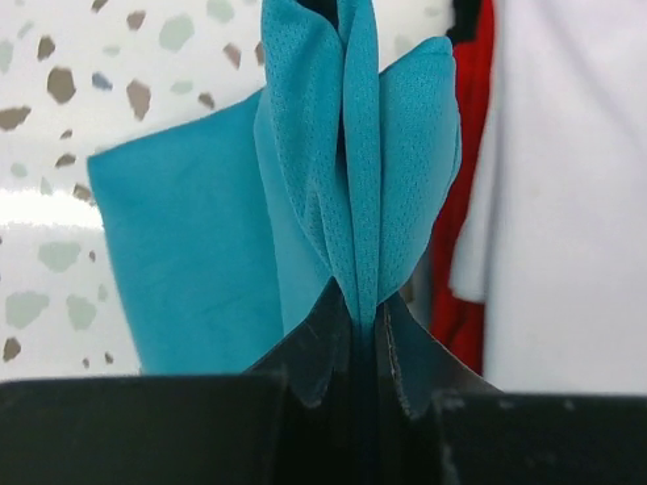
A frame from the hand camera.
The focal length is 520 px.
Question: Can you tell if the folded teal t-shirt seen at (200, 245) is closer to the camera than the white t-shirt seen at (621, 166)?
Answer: No

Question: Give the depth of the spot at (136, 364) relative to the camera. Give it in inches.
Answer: 11.3 inches

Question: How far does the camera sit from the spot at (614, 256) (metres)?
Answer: 0.214 metres

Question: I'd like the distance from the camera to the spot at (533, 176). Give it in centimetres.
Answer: 21.4 centimetres

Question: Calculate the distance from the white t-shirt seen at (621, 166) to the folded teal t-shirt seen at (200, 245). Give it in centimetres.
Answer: 20.5 centimetres

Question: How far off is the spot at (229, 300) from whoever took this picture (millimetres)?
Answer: 271 millimetres

